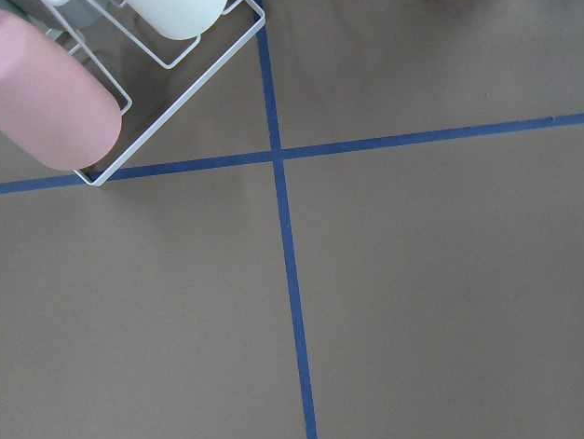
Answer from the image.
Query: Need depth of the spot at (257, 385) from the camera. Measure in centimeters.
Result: It's roughly 40.6 centimeters from the lens.
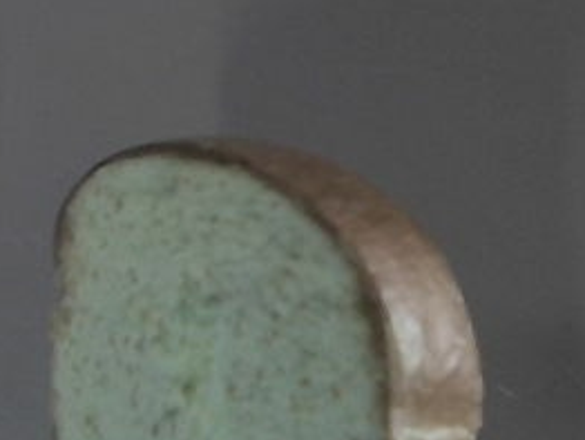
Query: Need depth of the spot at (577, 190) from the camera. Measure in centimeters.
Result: It's roughly 26.6 centimeters from the lens.
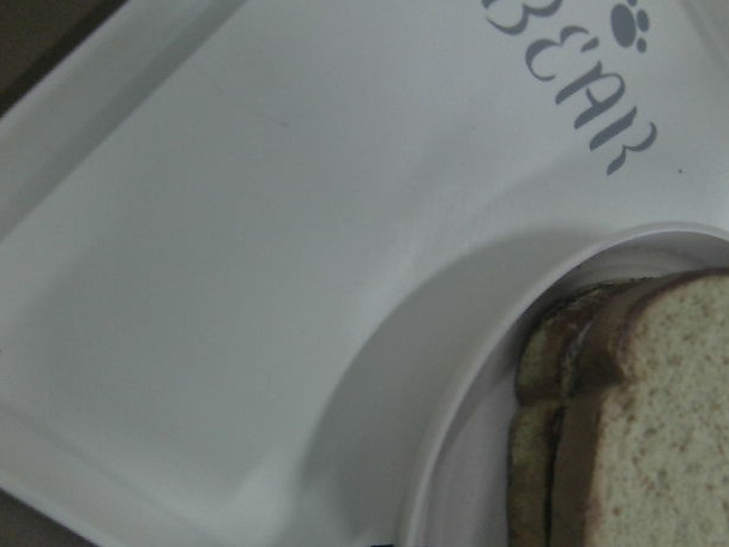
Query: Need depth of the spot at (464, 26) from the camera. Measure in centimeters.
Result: It's roughly 17.4 centimeters from the lens.
